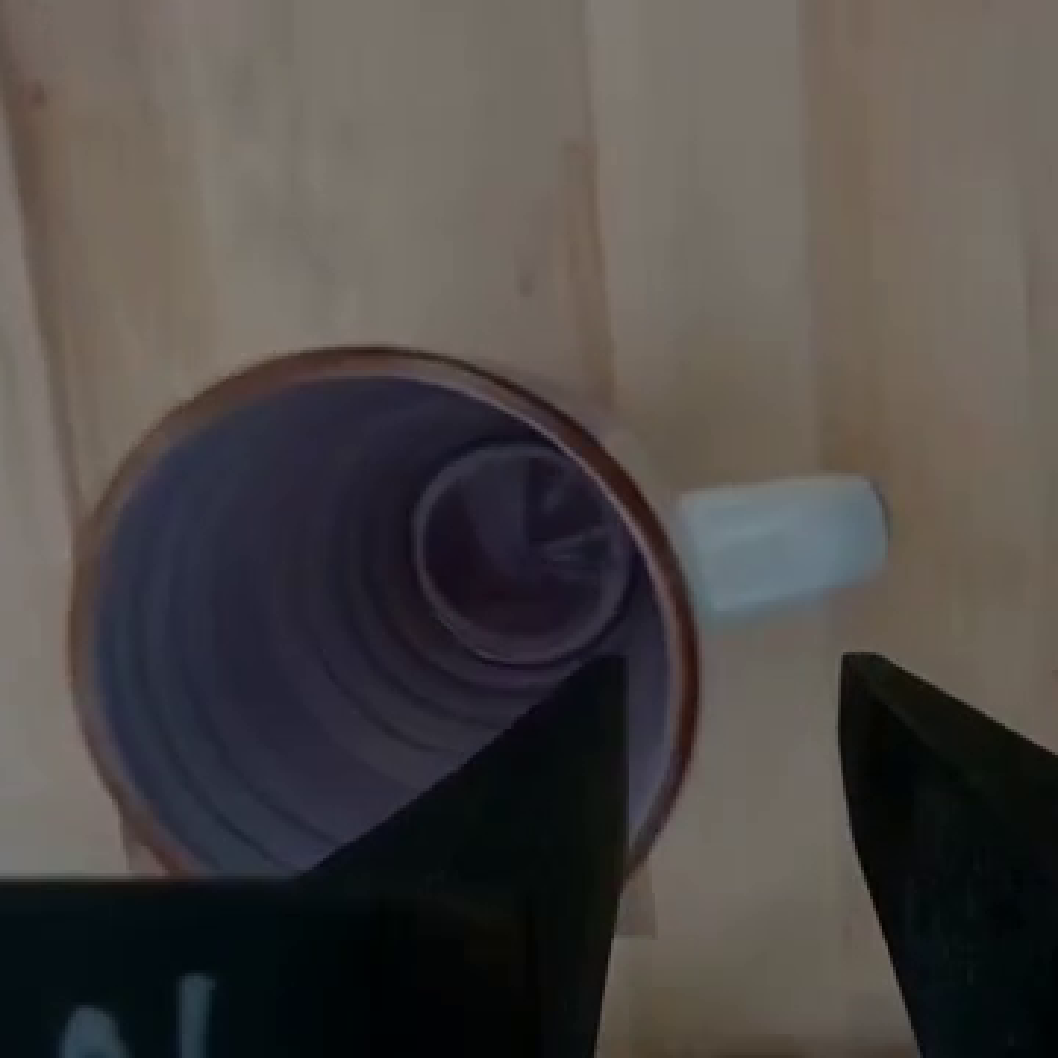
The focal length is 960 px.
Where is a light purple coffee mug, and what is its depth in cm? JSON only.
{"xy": [374, 636], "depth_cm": 19.6}
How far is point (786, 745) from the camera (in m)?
0.230
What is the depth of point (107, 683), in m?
0.129
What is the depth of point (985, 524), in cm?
21.9
